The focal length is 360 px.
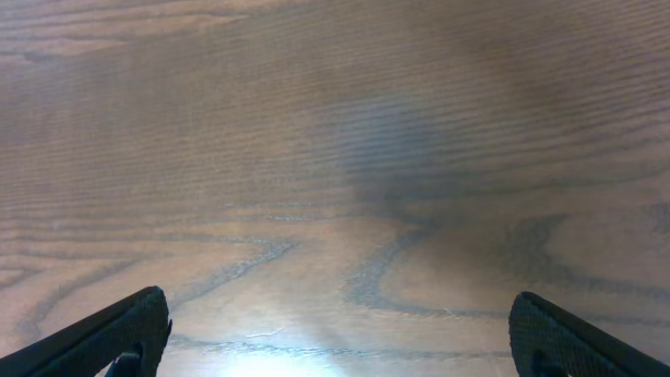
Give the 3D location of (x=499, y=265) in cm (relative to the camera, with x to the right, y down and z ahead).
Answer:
(9.4, 4.4, 20.2)

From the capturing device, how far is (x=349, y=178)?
0.751ft

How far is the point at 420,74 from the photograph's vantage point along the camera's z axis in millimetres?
238

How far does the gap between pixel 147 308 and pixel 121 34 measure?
290mm

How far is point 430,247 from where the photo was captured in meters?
0.21

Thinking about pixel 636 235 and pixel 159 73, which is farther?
pixel 159 73

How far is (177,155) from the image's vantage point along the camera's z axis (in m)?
0.26

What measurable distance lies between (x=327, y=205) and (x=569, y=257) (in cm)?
14.2

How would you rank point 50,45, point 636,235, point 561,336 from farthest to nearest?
point 50,45 → point 636,235 → point 561,336

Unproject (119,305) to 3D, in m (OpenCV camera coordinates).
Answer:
(-0.051, 0.028, 0.083)

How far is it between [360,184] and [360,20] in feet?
0.41

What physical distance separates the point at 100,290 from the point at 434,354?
0.726ft

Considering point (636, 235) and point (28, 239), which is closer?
point (636, 235)

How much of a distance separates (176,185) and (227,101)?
0.232ft

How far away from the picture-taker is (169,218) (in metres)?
0.24

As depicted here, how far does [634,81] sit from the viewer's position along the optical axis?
0.21 metres

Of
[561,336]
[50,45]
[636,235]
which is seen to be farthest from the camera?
[50,45]

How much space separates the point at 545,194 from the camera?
0.21 m

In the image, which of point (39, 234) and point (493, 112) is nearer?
point (493, 112)

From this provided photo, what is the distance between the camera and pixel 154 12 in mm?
292

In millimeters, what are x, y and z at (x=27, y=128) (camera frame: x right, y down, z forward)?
(-250, -49, 285)

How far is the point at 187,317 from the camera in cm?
22.5

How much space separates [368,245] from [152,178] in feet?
0.53
